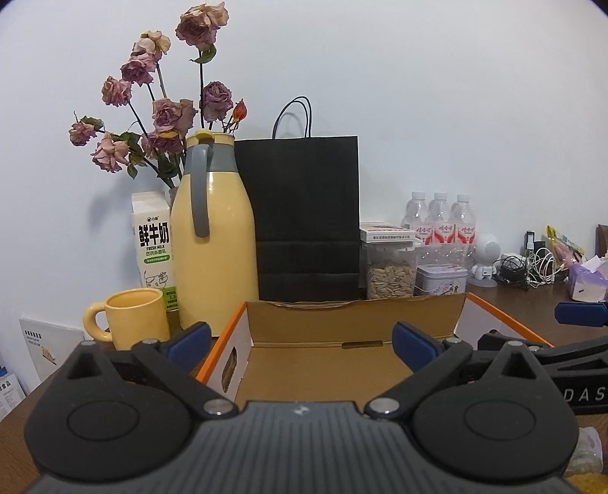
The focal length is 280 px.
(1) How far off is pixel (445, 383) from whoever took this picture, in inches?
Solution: 2.8 inches
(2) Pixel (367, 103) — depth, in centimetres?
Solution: 59.2 centimetres
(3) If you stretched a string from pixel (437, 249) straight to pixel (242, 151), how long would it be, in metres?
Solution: 0.475 metres
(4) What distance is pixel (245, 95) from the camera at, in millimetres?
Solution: 584 millimetres
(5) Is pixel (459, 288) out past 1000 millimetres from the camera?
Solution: No
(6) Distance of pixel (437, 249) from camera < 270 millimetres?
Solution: No
